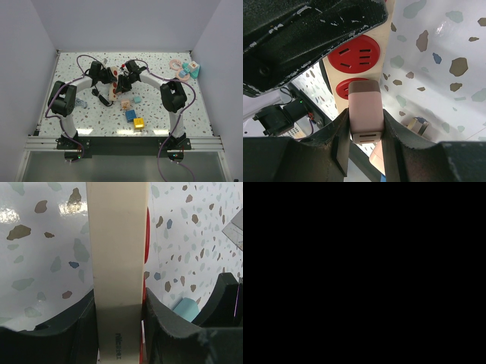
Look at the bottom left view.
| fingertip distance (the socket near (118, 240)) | 6.5 centimetres |
